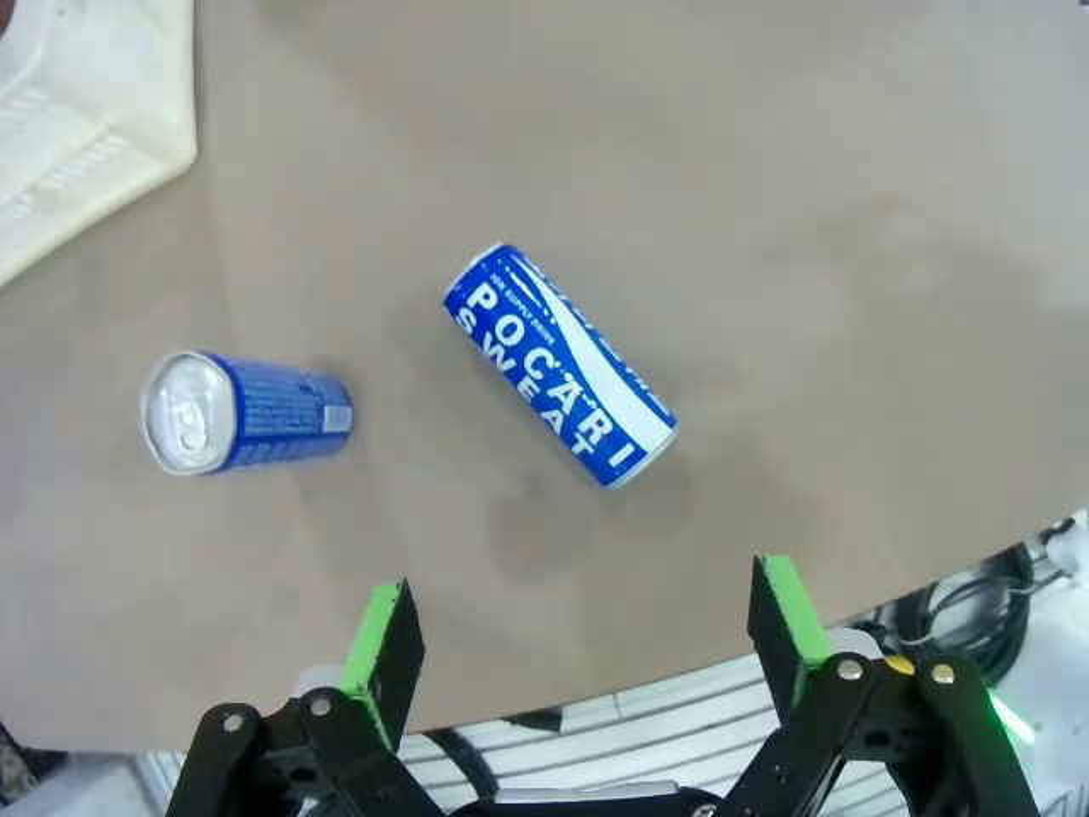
Question: Would the can seen at column 528, row 327 go between two walls 24 mm apart? Reply YES or NO.
Answer: NO

Question: Length of the can seen at column 528, row 327? [millimeters]
Answer: 132 mm or so.

